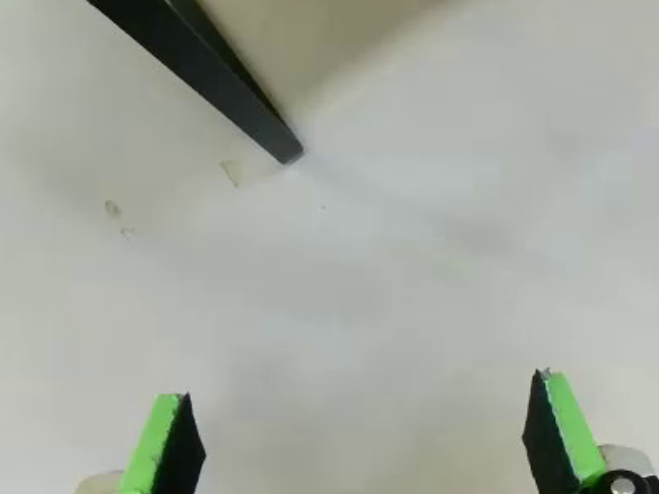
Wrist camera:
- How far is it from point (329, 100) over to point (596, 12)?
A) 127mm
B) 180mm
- A)
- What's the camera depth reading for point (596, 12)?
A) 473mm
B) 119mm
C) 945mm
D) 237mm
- D)
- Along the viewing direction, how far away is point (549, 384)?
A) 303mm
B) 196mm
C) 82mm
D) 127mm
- D)
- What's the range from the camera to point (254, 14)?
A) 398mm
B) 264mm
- B)
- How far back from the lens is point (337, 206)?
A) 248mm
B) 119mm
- A)
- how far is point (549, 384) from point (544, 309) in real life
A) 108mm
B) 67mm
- A)
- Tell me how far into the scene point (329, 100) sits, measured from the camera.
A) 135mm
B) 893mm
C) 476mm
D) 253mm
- D)
